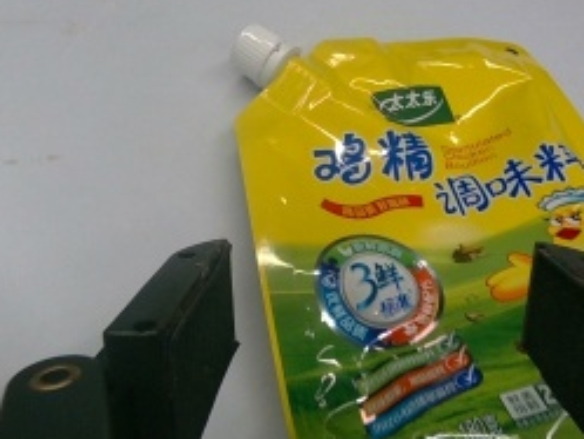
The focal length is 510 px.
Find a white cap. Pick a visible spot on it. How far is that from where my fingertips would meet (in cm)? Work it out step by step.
Where the fingertips would meet: pixel (374, 283), depth ≈ 11.4 cm
White cap: pixel (259, 55), depth ≈ 20.9 cm
Ahead = object depth − fingertip depth = 20.9 − 11.4 = 9.5 cm
Right of the fingertips ≈ -3.9 cm
Down from the fingertips ≈ -8.7 cm
Straight-line distance = √(ahead² + right² + down²) = √(9.5² + (-3.9)² + (-8.7)²) = 13.5 cm
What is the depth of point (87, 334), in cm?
15.7
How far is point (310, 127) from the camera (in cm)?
19.3
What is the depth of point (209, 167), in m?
0.193
